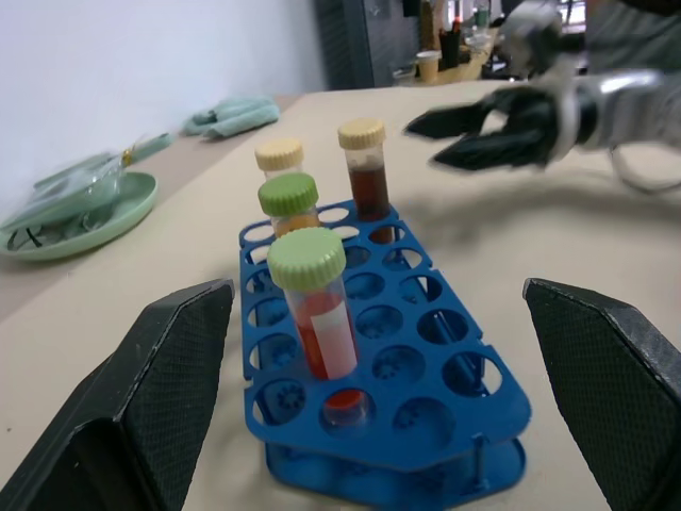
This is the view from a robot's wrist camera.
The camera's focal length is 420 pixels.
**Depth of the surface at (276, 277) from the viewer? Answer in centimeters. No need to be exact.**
18 cm.

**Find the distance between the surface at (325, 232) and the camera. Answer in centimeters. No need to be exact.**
19 cm.

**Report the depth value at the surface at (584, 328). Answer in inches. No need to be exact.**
3 in.

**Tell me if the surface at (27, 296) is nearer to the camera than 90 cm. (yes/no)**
Yes.

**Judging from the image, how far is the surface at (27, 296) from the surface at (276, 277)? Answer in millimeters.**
388 mm.

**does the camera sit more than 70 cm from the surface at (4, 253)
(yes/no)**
No.

